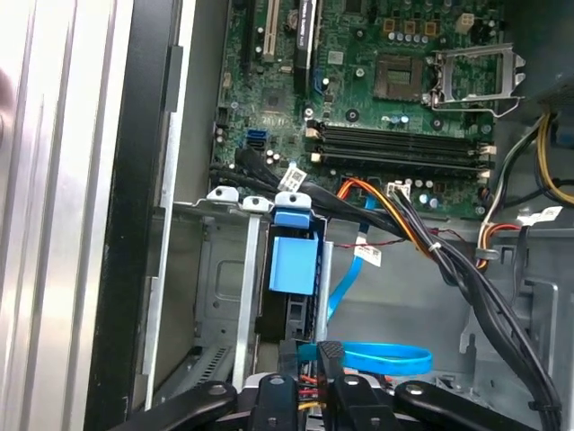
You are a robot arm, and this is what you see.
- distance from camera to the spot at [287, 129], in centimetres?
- It's 31.7 cm away.
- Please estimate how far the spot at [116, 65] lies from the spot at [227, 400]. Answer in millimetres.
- approx 349 mm
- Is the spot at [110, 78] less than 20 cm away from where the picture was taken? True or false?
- false
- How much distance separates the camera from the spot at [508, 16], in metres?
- The camera is 0.316 m from the spot at [508, 16].
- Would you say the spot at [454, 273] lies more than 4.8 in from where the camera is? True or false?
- true
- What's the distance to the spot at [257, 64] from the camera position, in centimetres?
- Around 31.9 cm.
